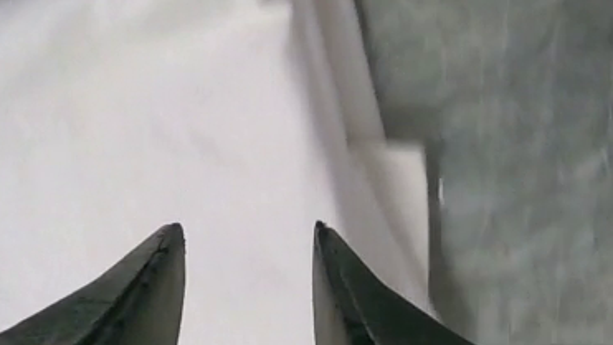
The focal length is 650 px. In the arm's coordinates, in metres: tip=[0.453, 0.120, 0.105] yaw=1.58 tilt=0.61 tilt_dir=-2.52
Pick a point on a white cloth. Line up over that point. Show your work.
White cloth: pixel (177, 75)
Where the gripper would land: (349, 129)
Error right in the picture ≈ -0.055 m
Error up in the picture ≈ 0.018 m
Picture right, in the arm's axes = (cos(yaw), sin(yaw)) = (cos(1.58), sin(1.58)) = (-0.009, 1.000)
Picture up, in the arm's axes = (-sin(yaw), cos(yaw)) = (-1.000, -0.009)
Move = error right × picture right + error up × picture up = -0.055 × (-0.009, 1.000) + 0.018 × (-1.000, -0.009) = (-0.018, -0.055) m
Target = tip + move = (0.453, 0.120) + (-0.018, -0.055) = (0.435, 0.065) m
Length of the move = √((-0.018)² + (-0.055)²) = 0.058 m
Lined up before the move (within 0.02 m)? 0.058 ≥ 0.02, so no
